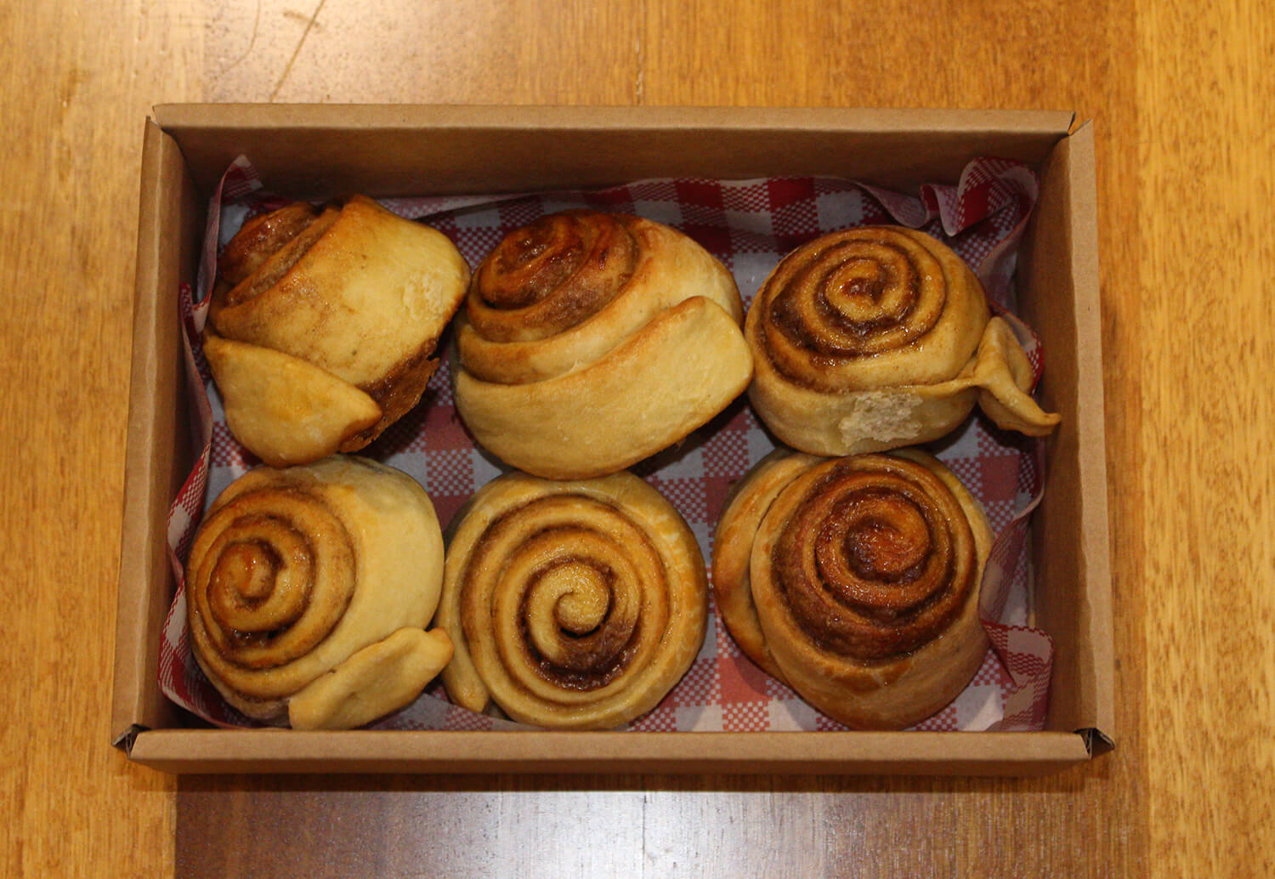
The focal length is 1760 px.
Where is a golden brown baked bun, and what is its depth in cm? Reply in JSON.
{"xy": [882, 346], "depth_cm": 50.1}
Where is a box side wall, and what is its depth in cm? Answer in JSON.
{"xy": [612, 756], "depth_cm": 46.5}
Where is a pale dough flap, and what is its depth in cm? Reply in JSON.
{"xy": [286, 402], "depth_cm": 49.3}
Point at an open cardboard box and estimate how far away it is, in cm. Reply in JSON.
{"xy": [625, 158], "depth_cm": 51.9}
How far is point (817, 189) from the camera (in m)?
0.541
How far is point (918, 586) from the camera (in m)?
0.500
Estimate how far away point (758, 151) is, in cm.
51.4
